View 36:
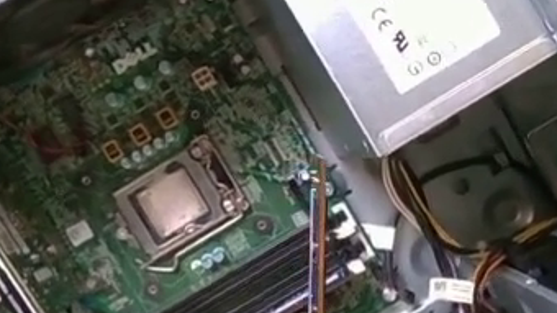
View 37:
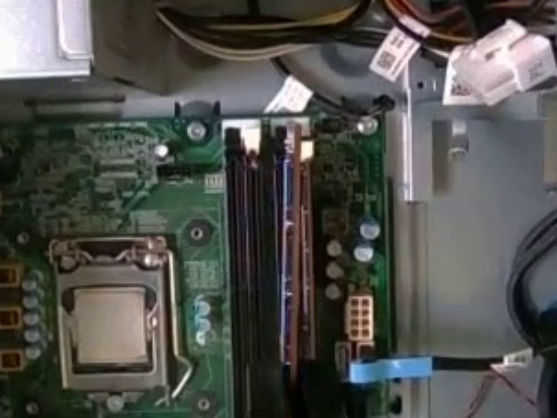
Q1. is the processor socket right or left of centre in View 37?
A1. left

